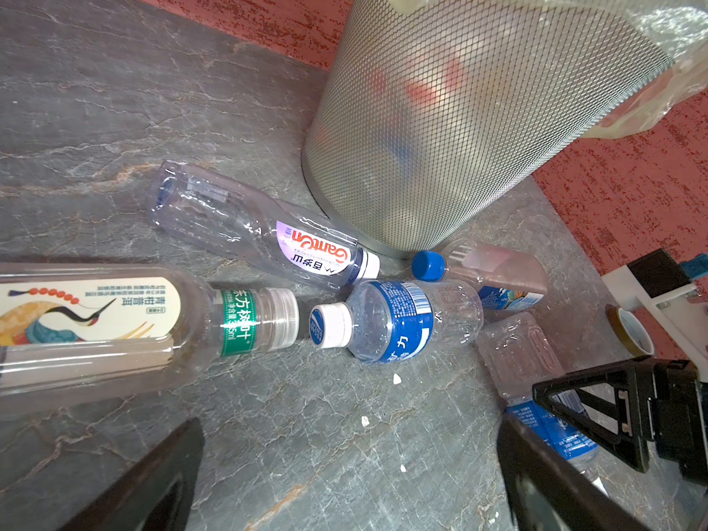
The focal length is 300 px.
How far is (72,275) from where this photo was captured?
142mm

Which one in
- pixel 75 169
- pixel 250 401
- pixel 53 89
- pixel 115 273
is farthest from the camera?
pixel 53 89

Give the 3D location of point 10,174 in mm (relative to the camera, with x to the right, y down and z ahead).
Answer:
(-238, -59, 203)

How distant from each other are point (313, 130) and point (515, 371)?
32.6 centimetres

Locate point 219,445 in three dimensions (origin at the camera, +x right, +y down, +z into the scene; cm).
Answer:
(-8.4, 10.5, 18.5)

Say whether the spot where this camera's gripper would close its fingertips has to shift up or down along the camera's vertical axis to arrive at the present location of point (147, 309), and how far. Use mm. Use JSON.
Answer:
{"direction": "up", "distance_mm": 30}

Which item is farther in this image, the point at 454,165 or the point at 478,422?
the point at 478,422

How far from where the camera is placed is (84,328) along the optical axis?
13.3 centimetres

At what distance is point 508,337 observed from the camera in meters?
0.333

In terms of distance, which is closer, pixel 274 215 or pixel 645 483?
pixel 274 215

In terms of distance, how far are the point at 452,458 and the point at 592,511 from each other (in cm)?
22.7

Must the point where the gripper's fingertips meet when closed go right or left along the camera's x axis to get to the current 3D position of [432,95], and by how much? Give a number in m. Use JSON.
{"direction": "right", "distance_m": 0.058}

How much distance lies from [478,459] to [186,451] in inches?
10.59

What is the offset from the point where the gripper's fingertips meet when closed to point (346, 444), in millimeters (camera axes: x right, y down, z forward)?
(-3, 73, 128)

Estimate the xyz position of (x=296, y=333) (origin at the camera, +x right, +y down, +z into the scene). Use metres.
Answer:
(-0.040, 0.044, 0.204)

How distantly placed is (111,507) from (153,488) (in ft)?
0.034

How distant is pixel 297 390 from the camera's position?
224 millimetres

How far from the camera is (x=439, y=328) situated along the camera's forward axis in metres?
0.251

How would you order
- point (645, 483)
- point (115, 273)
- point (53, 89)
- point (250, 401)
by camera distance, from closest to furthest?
point (115, 273) < point (250, 401) < point (53, 89) < point (645, 483)

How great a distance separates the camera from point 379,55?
0.721ft

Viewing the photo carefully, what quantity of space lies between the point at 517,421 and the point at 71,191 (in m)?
0.301

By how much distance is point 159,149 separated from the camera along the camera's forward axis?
0.270 metres

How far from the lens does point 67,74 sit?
0.263 metres

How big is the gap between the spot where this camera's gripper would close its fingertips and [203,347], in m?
0.105

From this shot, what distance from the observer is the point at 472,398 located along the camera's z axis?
301mm

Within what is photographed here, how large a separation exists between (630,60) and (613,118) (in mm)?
89

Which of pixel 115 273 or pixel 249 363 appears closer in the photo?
pixel 115 273
